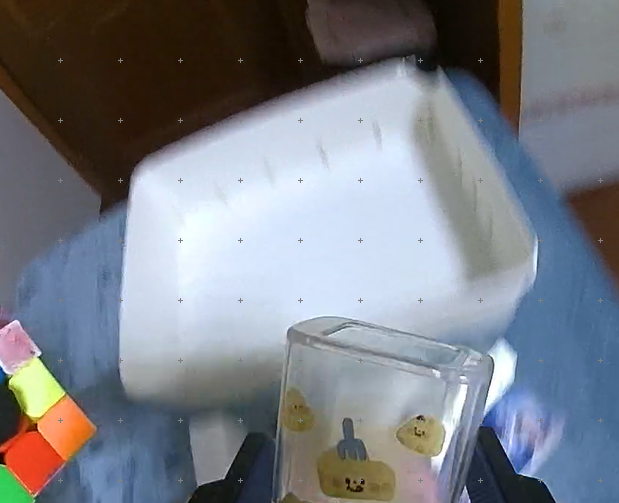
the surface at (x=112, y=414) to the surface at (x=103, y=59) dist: 116.3 cm
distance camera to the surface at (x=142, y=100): 134.5 cm
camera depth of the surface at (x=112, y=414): 40.5 cm
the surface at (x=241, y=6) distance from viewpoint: 116.3 cm
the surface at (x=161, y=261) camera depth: 42.4 cm
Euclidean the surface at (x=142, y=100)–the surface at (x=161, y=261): 112.0 cm
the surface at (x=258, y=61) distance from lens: 132.9 cm
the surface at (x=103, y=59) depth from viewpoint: 119.2 cm
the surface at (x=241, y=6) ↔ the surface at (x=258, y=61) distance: 20.4 cm
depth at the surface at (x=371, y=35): 94.0 cm
